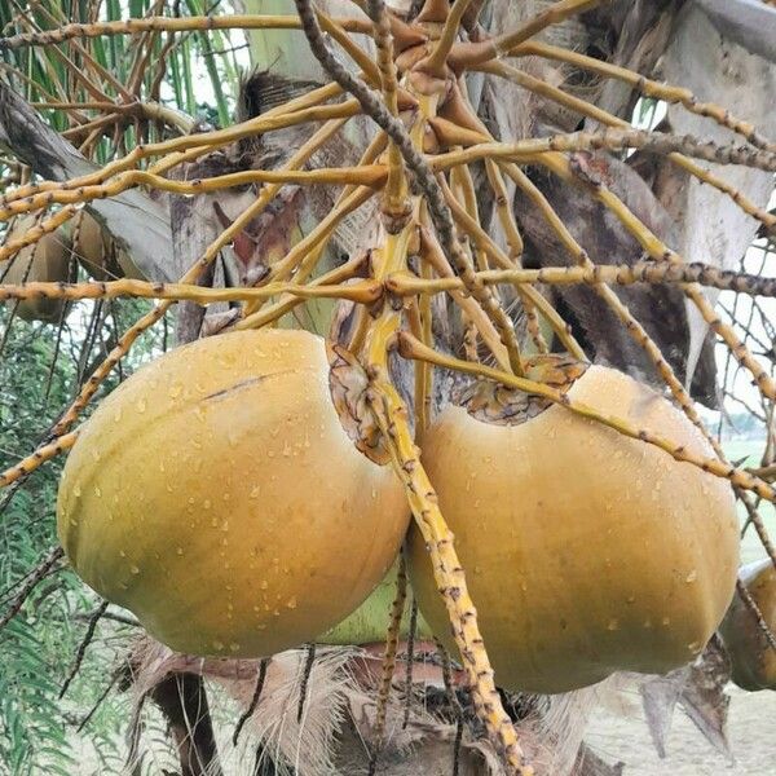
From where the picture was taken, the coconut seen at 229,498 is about 924 mm away.
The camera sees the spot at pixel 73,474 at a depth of 989 mm.
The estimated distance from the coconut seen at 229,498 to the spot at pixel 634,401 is 262 mm.
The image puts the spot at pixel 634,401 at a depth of 994 mm.
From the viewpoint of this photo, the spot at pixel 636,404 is 993 mm away.
